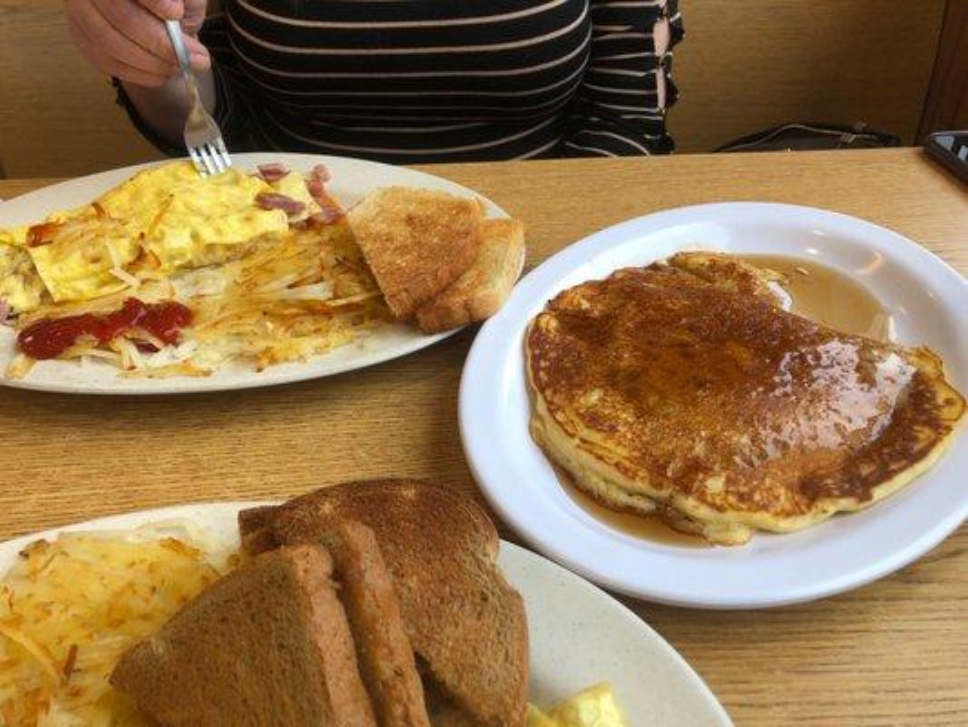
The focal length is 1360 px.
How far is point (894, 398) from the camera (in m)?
0.61
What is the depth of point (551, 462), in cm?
61.2
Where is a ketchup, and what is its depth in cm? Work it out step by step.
Location: (104, 328)
Edge pixels: (17, 340), (189, 313)
Size in pixels = √((189 - 17)² + (340 - 313)²) = 174 px
Real size ≈ 8.7 cm
Depth = focal length · real size / size in pixels = 1360 · 8.7 / 174 = 68.0 cm
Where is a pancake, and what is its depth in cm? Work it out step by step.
Location: (725, 400)
Edge pixels: (529, 364), (947, 440)
Size in pixels = √((947 - 529)² + (440 - 364)²) = 425 px
Real size ≈ 18.9 cm
Depth = focal length · real size / size in pixels = 1360 · 18.9 / 425 = 60.5 cm
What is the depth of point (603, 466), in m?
0.59
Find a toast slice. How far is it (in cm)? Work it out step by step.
Location: (416, 242)
Edge pixels: (371, 269), (480, 202)
Size in pixels = √((480 - 371)² + (269 - 202)²) = 128 px
Real size ≈ 6.7 cm
Depth = focal length · real size / size in pixels = 1360 · 6.7 / 128 = 71.2 cm
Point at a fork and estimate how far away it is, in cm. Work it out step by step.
Location: (198, 117)
Edge pixels: (171, 20), (215, 173)
Size in pixels = √((215 - 171)² + (173 - 20)²) = 159 px
Real size ≈ 9.4 cm
Depth = focal length · real size / size in pixels = 1360 · 9.4 / 159 = 80.4 cm
